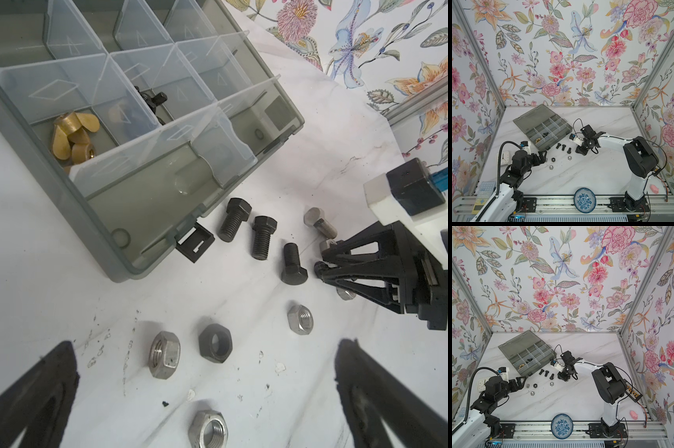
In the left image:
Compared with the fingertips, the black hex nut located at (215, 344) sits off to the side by 8mm right.
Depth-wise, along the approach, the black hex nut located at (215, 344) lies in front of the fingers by 77mm.
